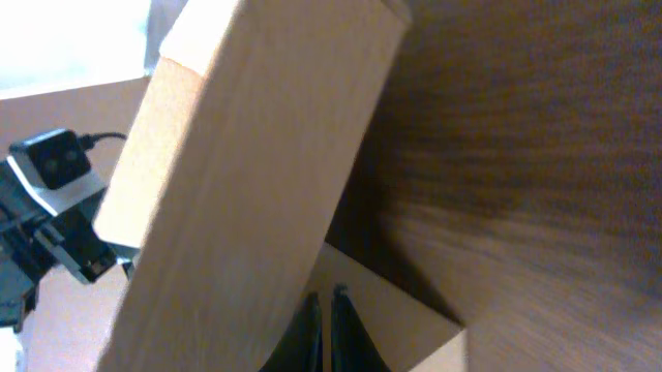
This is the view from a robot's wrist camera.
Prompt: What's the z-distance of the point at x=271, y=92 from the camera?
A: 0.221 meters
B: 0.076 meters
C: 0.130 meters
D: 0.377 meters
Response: B

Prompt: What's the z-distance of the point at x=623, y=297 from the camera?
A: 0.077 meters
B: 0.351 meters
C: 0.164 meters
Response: A

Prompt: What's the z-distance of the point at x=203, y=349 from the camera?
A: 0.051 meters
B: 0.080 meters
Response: B

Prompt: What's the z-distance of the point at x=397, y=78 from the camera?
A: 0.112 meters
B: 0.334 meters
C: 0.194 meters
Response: A

